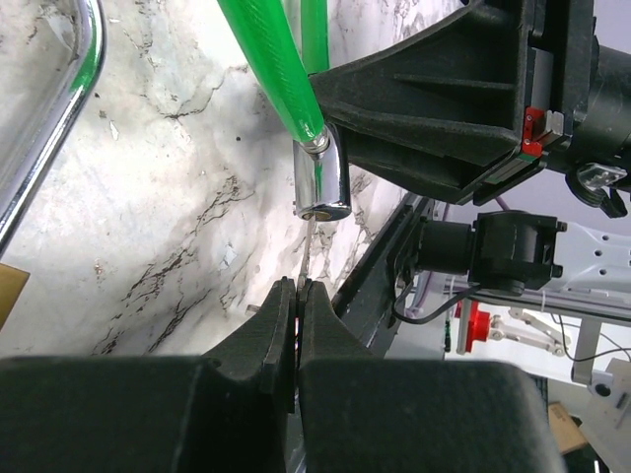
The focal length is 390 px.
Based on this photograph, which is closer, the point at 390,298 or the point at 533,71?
the point at 533,71

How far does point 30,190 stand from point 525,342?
1.568 m

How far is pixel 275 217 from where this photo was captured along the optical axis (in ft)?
0.635

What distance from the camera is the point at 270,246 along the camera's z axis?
7.61 inches

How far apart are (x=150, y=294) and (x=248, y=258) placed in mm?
55

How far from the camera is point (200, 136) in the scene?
0.462ft

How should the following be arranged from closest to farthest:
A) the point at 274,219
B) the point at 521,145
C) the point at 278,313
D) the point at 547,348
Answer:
the point at 278,313 → the point at 521,145 → the point at 274,219 → the point at 547,348

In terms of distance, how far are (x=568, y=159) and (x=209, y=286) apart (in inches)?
6.58

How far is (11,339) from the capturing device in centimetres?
9.3

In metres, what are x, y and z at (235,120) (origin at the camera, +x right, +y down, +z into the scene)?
(-0.034, -0.049, 0.157)

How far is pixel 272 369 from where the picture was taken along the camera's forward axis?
72 millimetres

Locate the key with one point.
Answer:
[308,243]

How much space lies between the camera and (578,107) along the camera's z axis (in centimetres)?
14.0

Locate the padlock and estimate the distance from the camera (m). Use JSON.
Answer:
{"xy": [61, 104], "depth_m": 0.087}

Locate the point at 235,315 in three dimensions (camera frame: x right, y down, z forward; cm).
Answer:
(-3.8, 3.4, 17.4)

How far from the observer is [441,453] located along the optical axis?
0.030 meters

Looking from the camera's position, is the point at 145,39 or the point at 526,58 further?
the point at 526,58

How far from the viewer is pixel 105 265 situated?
0.113 meters

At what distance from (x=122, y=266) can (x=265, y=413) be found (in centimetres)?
7.7
